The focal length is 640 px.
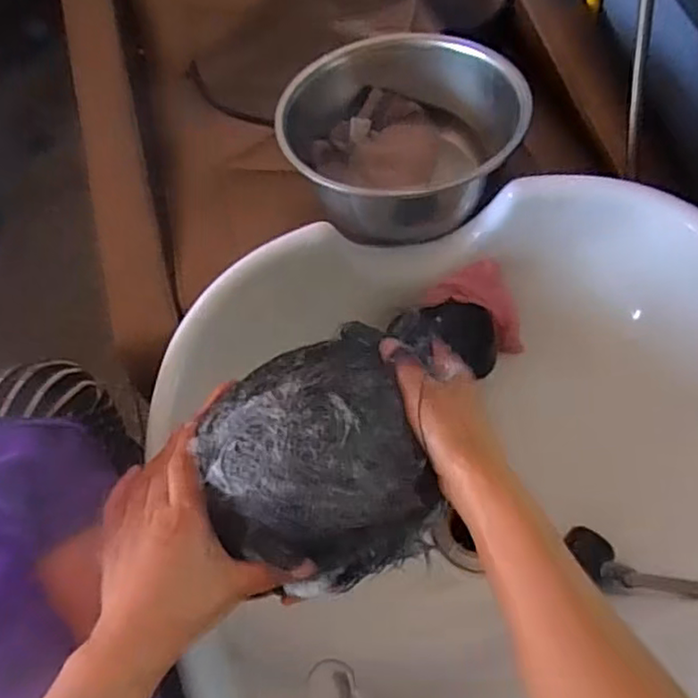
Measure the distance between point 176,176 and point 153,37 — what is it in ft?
0.96

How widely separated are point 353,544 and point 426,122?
0.47 meters

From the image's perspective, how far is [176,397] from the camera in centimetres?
57.0

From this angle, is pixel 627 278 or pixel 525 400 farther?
pixel 525 400

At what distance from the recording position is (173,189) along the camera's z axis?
32.90 inches

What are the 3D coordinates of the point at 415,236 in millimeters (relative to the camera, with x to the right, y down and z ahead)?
(72, -122, 700)

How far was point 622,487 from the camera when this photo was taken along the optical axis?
643 millimetres

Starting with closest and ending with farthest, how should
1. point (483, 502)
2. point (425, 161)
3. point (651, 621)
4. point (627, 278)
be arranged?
point (483, 502)
point (651, 621)
point (627, 278)
point (425, 161)

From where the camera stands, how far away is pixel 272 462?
0.38m

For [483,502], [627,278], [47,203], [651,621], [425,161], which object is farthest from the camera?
[47,203]

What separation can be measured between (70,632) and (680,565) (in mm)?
527

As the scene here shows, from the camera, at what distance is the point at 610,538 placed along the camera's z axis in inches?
25.43

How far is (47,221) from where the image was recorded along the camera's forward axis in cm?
177.2

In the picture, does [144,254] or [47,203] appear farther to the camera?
[47,203]

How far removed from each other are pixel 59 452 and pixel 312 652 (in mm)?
294

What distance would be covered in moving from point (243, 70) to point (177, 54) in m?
0.11

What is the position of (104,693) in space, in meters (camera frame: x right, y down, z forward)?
(-0.125, 0.176, 0.324)

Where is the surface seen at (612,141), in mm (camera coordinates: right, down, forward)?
(325, -255, 792)

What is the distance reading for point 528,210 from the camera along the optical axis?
651 millimetres

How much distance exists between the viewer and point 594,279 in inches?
25.56

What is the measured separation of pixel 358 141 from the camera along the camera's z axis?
69.5cm

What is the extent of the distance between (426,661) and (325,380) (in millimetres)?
341
